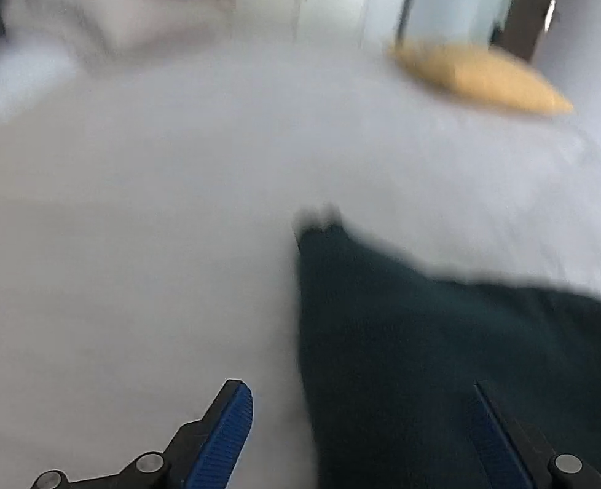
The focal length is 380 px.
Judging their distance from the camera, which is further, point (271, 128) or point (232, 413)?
point (271, 128)

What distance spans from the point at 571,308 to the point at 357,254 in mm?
145

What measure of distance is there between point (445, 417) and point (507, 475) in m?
0.078

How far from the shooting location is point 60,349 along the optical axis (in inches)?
7.36

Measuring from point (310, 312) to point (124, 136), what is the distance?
1.165ft

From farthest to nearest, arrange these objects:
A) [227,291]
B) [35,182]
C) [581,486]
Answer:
[35,182] → [227,291] → [581,486]

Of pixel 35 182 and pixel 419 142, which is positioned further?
pixel 419 142

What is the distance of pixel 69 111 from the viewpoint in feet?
1.702

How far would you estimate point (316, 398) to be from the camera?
168 mm

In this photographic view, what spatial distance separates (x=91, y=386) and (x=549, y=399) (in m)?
0.237

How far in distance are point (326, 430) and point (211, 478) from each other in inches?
3.60

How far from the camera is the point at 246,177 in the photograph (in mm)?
349

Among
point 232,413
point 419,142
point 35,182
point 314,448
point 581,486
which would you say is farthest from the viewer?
point 419,142

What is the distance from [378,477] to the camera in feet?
0.409

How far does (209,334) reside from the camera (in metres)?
0.206

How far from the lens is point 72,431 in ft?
0.490

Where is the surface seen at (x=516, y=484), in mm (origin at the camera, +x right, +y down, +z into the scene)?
(44, 49, 59)

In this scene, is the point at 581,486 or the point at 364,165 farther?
the point at 364,165

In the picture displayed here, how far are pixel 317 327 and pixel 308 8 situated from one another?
2.363 meters

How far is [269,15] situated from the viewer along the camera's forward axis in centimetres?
198.7

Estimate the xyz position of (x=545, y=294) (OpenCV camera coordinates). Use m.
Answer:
(0.159, 0.028, 0.215)

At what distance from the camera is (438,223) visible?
31.3cm

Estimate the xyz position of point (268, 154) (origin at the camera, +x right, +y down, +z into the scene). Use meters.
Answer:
(-0.034, -0.093, 0.391)
